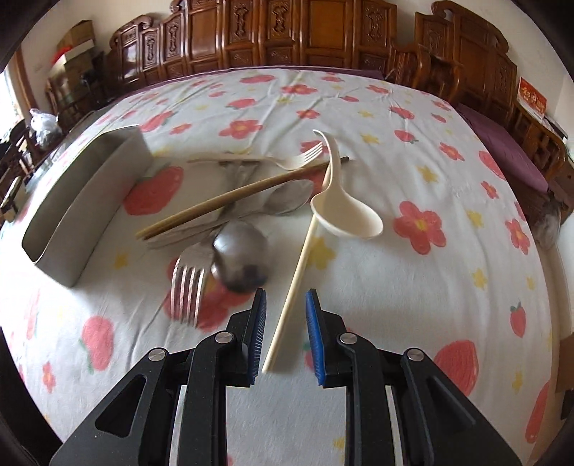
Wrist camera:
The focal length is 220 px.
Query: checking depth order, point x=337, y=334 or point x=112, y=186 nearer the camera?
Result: Point x=337, y=334
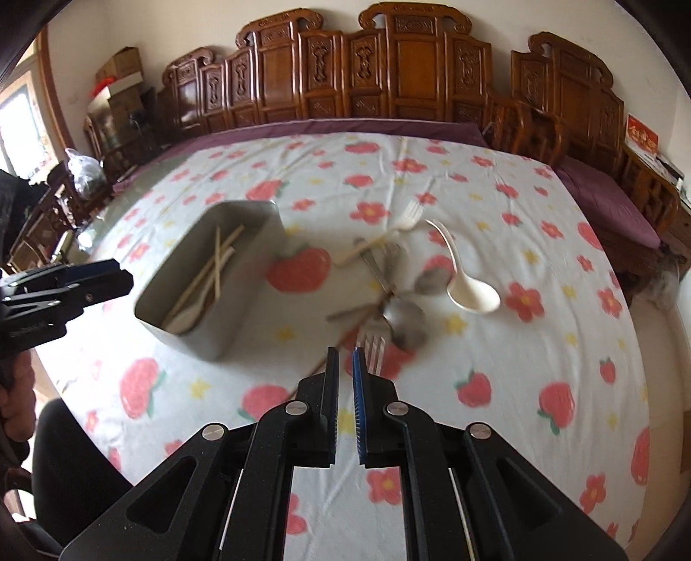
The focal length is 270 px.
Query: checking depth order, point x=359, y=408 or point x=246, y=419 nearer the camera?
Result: Point x=359, y=408
